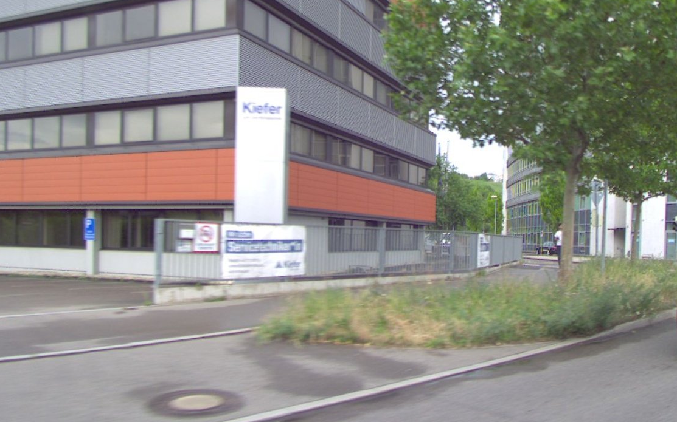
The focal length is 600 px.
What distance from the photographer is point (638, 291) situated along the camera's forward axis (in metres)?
12.0

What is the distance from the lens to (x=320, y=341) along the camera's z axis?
27.9 ft

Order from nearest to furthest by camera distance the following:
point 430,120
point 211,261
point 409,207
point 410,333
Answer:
point 410,333 < point 211,261 < point 430,120 < point 409,207

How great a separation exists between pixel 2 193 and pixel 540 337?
26.1 m

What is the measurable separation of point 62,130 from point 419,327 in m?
22.7

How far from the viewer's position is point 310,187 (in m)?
26.7

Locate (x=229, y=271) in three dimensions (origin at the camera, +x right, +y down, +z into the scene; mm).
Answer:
(-2360, 1267, 13211)

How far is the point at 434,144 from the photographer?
4212cm

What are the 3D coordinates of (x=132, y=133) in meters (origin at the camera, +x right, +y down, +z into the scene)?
(-8.34, -3.00, 25.18)

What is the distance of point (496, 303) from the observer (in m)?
10.5

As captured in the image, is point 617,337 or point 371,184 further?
point 371,184

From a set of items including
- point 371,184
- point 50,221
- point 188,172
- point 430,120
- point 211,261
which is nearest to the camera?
point 211,261

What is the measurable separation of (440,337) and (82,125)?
2254 centimetres

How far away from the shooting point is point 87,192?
25.4m

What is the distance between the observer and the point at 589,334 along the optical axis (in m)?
9.70

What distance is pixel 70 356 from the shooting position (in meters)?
7.37

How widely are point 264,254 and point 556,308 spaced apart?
21.8ft

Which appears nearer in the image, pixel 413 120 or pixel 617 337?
pixel 617 337

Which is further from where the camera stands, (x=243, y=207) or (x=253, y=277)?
(x=243, y=207)

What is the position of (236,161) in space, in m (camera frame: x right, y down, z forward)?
(-2.42, -1.14, 14.70)

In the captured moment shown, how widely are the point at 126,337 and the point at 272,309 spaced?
2.13 m

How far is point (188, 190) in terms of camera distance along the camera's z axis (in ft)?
75.4

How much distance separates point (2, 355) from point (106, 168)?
1884cm
